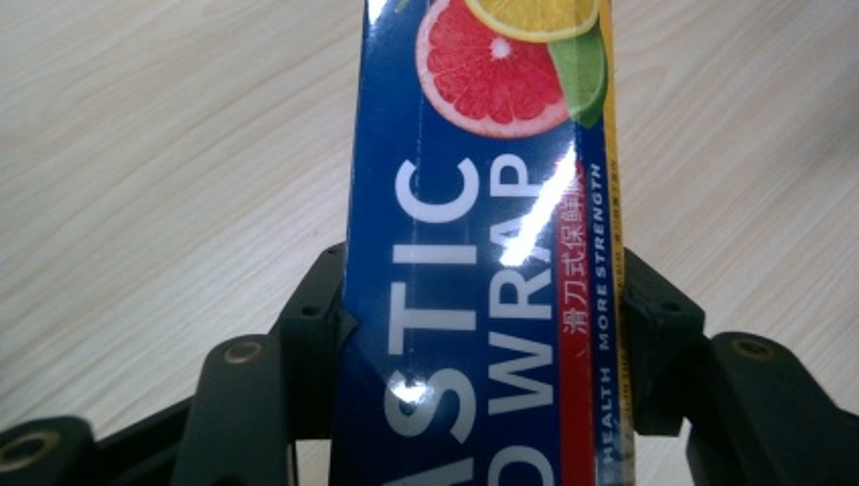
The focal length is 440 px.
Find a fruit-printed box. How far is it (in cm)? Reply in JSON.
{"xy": [485, 387], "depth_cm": 7.2}
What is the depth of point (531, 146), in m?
0.081
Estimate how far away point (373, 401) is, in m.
0.072
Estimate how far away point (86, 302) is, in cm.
20.8
